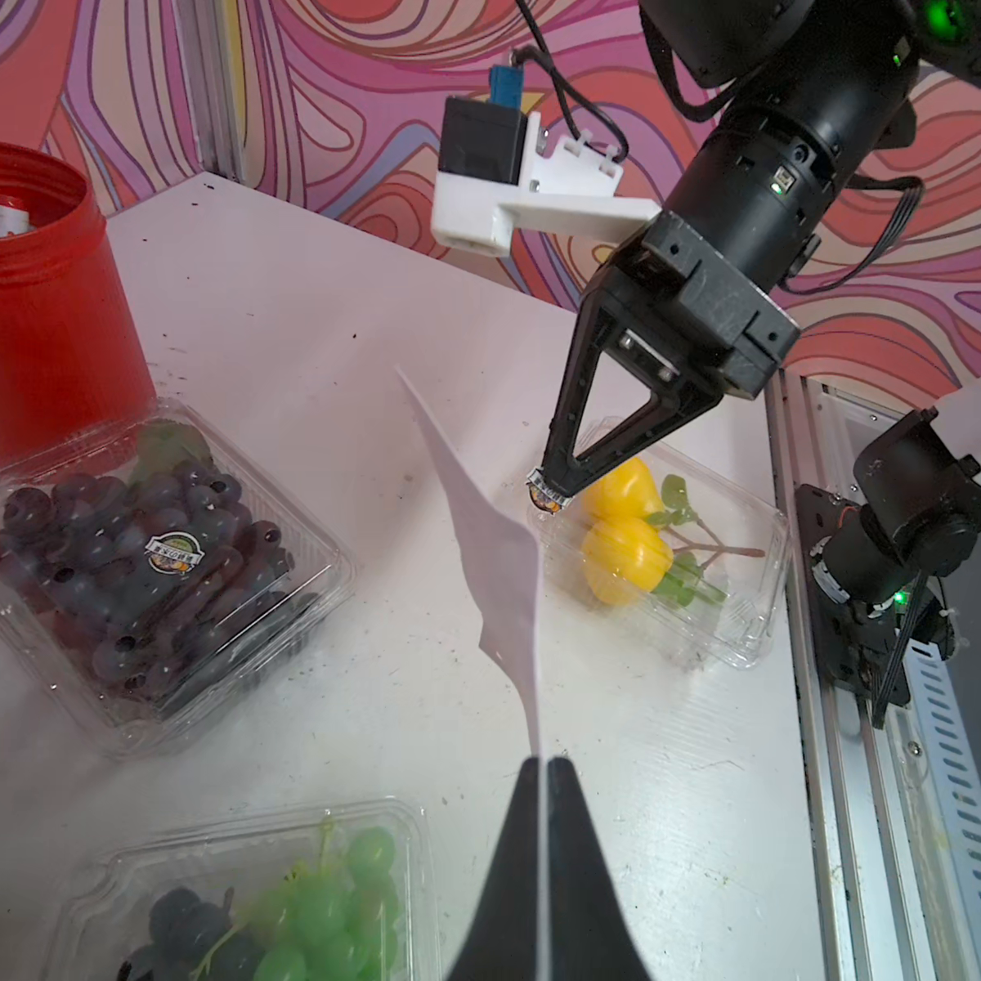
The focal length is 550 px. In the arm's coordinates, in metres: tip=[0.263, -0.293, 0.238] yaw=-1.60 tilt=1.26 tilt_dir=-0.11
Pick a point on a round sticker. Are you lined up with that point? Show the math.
Round sticker: pixel (174, 553)
Where the gripper would land if it went straight down: (420, 960)
Error right in the picture ≈ -0.152 m
Error up in the picture ≈ 0.139 m
Picture right, in the arm's axes = (cos(yaw), sin(yaw)) = (cos(-1.60), sin(-1.60)) = (-0.029, -1.000)
Picture up, in the arm's axes = (-sin(yaw), cos(yaw)) = (1.000, -0.029)
Move = error right × picture right + error up × picture up = -0.152 × (-0.029, -1.000) + 0.139 × (1.000, -0.029) = (0.143, 0.148) m
New position = tip + move = (0.263, -0.293) + (0.143, 0.148) = (0.406, -0.145) m
Distance to move = √(0.143² + 0.148²) = 0.206 m
Lined up (within 0.02 m)? 0.206 ≥ 0.02, so no
